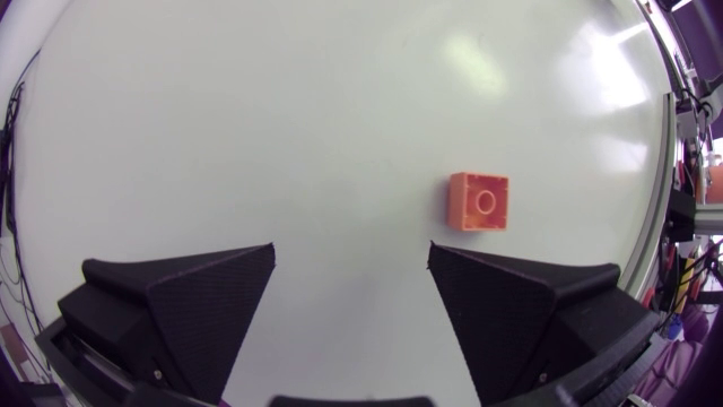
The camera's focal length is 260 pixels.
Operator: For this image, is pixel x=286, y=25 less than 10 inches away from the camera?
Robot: Yes.
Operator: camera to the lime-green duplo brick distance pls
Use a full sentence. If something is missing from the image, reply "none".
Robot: none
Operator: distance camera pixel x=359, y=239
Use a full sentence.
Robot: Seen from the camera, pixel x=359, y=239 lies at a depth of 5.8 inches.
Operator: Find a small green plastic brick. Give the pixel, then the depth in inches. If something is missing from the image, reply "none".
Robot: none
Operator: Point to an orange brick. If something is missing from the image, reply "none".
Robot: x=478, y=200
